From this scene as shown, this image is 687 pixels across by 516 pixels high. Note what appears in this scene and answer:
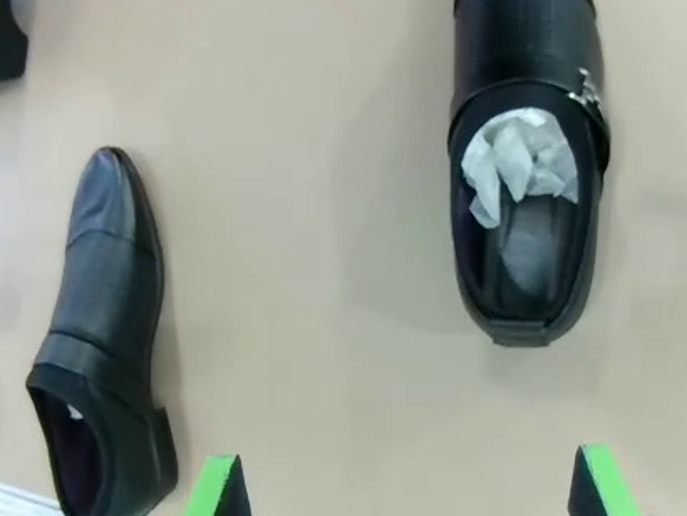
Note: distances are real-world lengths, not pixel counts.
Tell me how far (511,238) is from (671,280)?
125mm

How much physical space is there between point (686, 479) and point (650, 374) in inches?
3.01

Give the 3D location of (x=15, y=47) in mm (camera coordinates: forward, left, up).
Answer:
(478, 300, 192)

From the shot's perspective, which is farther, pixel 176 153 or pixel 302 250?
pixel 176 153

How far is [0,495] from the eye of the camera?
2.347ft

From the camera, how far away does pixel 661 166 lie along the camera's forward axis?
32.8 cm

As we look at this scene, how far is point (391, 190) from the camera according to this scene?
38.4cm

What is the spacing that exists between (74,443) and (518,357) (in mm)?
298

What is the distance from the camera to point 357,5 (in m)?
0.387

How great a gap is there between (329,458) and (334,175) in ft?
0.628

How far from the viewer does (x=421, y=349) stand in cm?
38.0

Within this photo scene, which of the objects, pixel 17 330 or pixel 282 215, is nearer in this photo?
pixel 282 215

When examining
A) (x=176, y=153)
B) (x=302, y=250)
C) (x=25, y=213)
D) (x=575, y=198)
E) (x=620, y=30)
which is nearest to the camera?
(x=575, y=198)

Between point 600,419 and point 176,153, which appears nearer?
point 600,419

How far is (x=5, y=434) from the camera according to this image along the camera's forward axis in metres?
0.516

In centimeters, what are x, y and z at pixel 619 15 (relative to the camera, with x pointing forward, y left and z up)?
(33.2, -16.7, 15.3)

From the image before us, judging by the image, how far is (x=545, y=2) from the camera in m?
0.298

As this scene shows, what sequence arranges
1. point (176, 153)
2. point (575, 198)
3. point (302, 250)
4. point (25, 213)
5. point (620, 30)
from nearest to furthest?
1. point (575, 198)
2. point (620, 30)
3. point (302, 250)
4. point (176, 153)
5. point (25, 213)

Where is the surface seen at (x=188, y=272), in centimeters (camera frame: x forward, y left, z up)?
(43.5, 11.3, -1.0)

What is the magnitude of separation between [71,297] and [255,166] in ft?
0.513

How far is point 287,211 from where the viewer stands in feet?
1.339

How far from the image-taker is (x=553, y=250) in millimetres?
277
